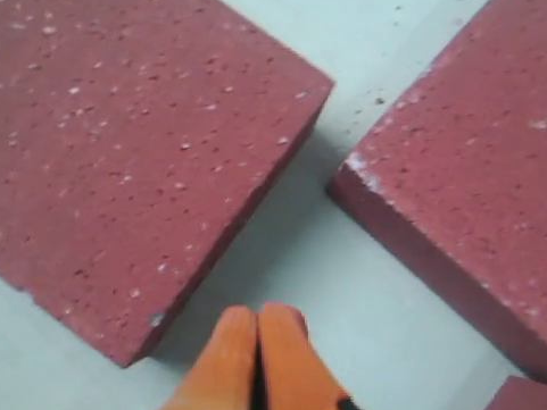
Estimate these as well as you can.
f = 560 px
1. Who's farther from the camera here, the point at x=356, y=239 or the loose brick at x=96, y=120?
Seen from the camera, of the point at x=356, y=239 and the loose brick at x=96, y=120 the further one is the point at x=356, y=239.
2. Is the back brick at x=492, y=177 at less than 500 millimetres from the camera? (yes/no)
Yes.
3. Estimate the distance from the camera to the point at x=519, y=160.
Seen from the camera, the point at x=519, y=160 lies at a depth of 196 millimetres.
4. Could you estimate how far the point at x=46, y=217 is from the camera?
The distance from the camera to the point at x=46, y=217 is 177 millimetres.
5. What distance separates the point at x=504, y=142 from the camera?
From the viewpoint of this photo, the point at x=504, y=142 is 197 millimetres away.
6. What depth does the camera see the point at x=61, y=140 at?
In camera coordinates, the point at x=61, y=140 has a depth of 181 millimetres.
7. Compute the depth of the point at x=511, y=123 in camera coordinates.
The camera depth at the point at x=511, y=123 is 198 millimetres.
